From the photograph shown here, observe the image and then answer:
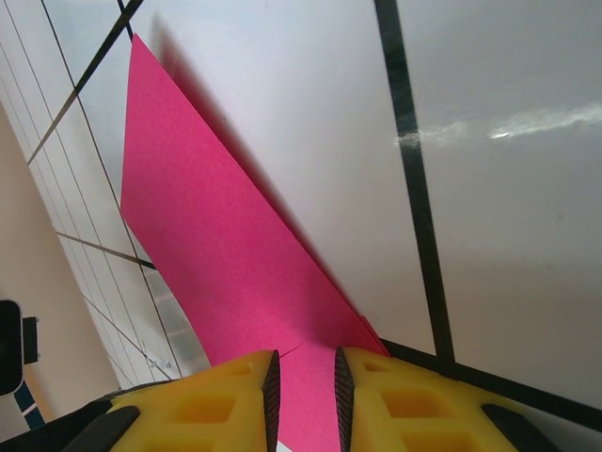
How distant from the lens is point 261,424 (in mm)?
66

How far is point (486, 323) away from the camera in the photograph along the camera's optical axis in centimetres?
6.2

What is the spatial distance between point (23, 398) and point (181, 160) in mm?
647

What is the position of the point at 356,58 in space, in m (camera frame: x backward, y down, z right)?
(-0.063, -0.029, 0.010)

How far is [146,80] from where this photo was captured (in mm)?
115

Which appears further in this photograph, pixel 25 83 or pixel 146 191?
pixel 25 83

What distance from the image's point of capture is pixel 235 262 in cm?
11.5

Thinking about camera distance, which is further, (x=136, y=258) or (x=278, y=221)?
(x=136, y=258)

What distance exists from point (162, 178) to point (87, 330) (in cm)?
57.8

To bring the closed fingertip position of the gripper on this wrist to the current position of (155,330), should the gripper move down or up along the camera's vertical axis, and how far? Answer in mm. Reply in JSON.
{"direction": "down", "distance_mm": 36}

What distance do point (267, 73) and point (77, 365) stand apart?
675 millimetres

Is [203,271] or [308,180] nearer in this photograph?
[308,180]

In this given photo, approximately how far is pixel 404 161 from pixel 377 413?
1.66 inches

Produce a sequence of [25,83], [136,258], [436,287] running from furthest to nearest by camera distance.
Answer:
1. [25,83]
2. [136,258]
3. [436,287]

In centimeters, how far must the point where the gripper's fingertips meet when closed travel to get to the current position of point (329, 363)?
0.7

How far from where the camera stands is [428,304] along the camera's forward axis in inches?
2.74

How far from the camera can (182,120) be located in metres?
0.109

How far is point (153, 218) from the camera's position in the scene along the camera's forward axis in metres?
0.155

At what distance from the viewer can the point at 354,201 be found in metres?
0.075

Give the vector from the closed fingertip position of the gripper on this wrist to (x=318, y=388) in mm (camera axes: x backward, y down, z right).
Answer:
(-10, 10, 3)

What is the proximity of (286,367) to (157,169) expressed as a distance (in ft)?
0.270

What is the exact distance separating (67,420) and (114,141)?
13.5 centimetres

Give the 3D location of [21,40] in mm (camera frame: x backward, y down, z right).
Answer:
(-261, -134, -198)

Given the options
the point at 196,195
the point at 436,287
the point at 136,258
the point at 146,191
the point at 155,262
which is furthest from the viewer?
the point at 136,258

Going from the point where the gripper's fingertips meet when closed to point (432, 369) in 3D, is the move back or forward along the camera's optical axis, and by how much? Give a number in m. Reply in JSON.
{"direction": "back", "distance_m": 0.019}

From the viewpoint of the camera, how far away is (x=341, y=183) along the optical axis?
7.6 cm

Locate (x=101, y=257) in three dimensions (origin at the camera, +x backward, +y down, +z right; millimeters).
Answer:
(-320, 24, -173)
